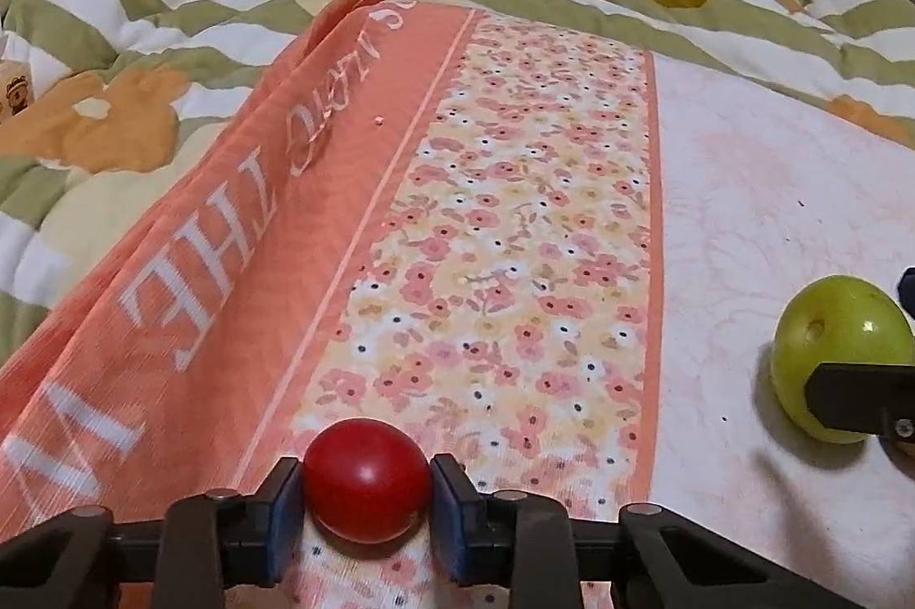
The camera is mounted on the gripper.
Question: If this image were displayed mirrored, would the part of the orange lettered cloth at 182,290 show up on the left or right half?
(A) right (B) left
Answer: A

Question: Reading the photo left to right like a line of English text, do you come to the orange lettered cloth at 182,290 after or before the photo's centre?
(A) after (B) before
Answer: B

